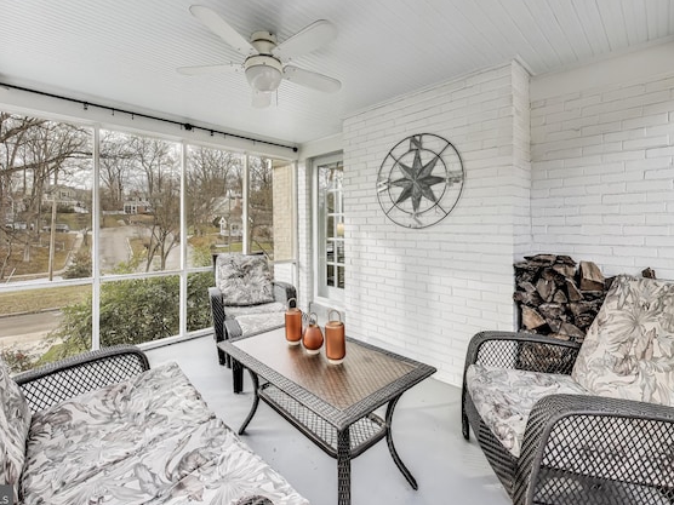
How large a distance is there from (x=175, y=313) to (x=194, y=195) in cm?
139

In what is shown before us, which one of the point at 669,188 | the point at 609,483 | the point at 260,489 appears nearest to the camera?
the point at 260,489

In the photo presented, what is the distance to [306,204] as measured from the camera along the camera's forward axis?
4.80m

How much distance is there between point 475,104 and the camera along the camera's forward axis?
8.91 ft

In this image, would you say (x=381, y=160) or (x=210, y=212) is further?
(x=210, y=212)

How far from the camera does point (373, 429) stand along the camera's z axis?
1873 millimetres

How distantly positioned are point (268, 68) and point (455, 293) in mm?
2198

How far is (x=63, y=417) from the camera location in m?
1.36

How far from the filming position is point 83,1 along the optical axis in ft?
5.63

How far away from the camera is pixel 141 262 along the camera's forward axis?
3.48 metres

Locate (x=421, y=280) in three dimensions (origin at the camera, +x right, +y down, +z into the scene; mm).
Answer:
(754, 254, 3096)

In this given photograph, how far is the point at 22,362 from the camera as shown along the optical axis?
2.83 meters

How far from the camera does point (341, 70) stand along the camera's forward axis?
8.61 ft

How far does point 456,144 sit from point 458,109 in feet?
0.92

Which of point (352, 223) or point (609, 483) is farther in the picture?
point (352, 223)

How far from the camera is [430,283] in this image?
9.93 feet

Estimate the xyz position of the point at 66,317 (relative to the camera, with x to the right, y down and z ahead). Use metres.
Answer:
(-2.60, 0.63, 3.05)

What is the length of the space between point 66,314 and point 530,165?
4.35 metres

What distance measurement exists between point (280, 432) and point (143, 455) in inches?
43.0

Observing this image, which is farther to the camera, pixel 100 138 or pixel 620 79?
pixel 100 138

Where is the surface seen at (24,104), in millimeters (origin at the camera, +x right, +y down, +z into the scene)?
(-2624, -1241, 2659)

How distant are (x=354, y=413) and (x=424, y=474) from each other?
81 centimetres

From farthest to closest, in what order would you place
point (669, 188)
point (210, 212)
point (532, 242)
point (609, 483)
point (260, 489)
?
point (210, 212), point (532, 242), point (669, 188), point (609, 483), point (260, 489)
